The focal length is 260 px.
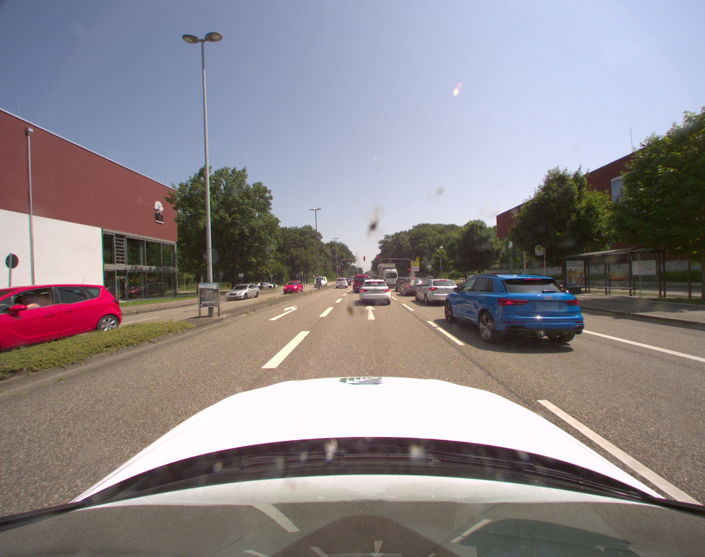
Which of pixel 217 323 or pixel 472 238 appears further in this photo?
pixel 472 238

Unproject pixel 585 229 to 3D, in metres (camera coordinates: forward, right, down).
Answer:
(16.32, 14.11, -2.91)

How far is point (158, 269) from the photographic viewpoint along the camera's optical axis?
106 feet

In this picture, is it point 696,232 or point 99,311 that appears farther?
point 696,232

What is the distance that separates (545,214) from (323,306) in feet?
55.4

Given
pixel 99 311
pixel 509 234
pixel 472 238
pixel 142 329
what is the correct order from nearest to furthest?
1. pixel 142 329
2. pixel 99 311
3. pixel 509 234
4. pixel 472 238

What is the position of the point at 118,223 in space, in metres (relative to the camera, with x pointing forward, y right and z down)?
(27.37, -24.79, -5.41)

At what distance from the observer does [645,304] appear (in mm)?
10614

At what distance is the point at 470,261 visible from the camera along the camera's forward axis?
3304cm

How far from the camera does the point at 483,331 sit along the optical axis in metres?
6.20

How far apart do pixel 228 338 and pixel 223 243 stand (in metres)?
27.6

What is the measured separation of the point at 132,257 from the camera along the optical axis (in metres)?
33.4

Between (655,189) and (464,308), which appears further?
(655,189)

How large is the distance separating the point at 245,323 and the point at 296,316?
206cm

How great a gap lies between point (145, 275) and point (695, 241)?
4404cm

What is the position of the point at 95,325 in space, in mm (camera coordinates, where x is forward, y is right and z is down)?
(7350, -7303, 1350)

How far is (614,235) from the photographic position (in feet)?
42.6

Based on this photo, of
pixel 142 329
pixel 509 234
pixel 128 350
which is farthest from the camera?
pixel 509 234

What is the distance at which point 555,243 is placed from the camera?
1735 cm

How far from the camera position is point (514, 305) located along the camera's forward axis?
215 inches

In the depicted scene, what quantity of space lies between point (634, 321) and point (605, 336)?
11.5 feet

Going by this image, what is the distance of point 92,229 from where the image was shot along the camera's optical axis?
81.3 feet

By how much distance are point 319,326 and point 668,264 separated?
94.1 feet
